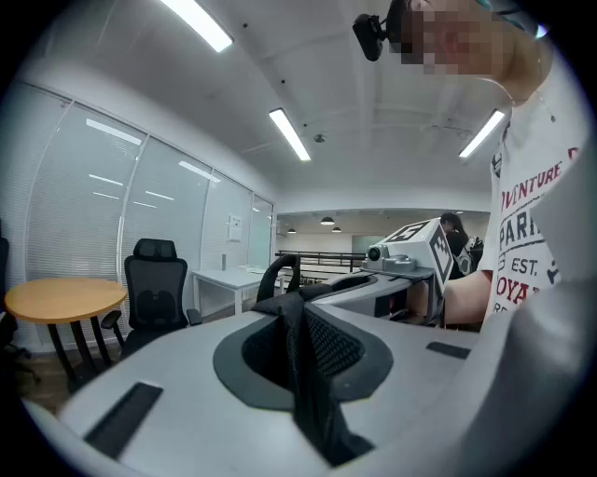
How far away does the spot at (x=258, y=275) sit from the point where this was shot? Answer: 1806 mm
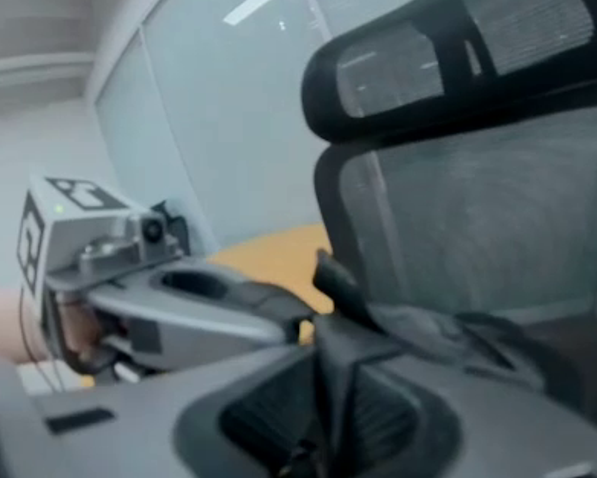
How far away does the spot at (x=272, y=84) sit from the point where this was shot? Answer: 870 mm
